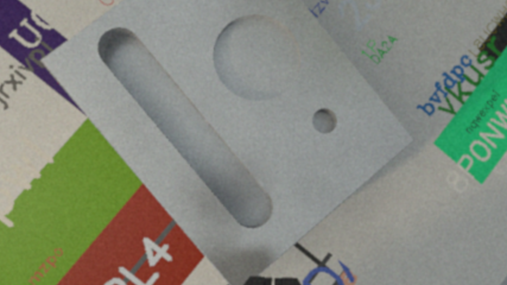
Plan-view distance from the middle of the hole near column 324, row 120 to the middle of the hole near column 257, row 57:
3.6 centimetres
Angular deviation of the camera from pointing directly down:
7 degrees
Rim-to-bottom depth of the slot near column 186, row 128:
1.0 centimetres
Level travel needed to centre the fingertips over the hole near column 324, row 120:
6.2 centimetres
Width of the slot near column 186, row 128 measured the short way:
1.6 centimetres
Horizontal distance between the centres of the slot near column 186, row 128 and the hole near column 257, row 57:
3.9 centimetres
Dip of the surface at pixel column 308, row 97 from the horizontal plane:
0 degrees
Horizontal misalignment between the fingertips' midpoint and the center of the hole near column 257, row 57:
8.2 centimetres
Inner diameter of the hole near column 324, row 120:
1.0 centimetres
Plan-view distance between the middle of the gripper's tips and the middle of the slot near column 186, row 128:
6.1 centimetres
